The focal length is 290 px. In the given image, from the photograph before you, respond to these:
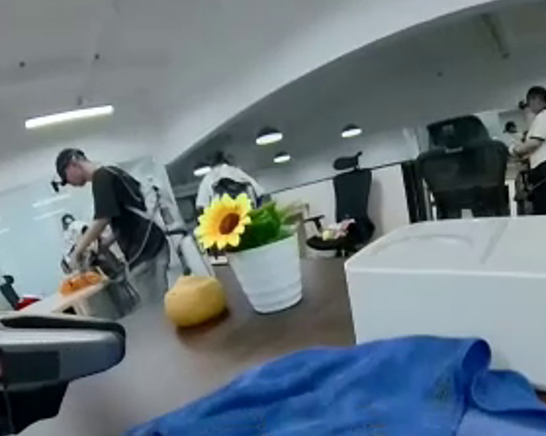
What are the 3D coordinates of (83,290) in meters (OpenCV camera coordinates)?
(-1.075, 0.351, 1.527)

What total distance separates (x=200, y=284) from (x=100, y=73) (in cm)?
506.3

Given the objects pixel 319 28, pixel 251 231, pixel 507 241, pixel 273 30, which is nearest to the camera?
pixel 507 241

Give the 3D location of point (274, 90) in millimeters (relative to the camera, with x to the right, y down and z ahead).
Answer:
(-3, -1415, 3325)

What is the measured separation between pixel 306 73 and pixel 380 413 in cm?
328.6

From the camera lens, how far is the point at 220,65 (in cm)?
381.9

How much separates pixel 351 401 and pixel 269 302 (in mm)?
256

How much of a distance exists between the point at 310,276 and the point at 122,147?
5.343m

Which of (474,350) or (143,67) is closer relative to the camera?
(474,350)

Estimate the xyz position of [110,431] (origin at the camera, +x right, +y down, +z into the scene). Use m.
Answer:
(-0.159, 0.183, 0.214)

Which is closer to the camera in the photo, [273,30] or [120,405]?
[120,405]

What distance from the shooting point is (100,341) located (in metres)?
0.170

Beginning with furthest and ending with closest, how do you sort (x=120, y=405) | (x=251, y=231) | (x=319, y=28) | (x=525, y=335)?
(x=319, y=28), (x=251, y=231), (x=120, y=405), (x=525, y=335)

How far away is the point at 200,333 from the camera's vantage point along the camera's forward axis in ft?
1.309

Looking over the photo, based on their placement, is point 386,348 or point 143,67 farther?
point 143,67

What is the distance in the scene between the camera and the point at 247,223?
378 mm

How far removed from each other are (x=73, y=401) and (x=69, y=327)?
0.574 feet

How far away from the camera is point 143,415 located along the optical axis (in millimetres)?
228

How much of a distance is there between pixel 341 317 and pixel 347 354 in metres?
0.146

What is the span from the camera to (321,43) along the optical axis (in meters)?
2.789

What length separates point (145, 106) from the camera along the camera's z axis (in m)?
5.208

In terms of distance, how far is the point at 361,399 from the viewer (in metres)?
0.151

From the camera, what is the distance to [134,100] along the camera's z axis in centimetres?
506.5
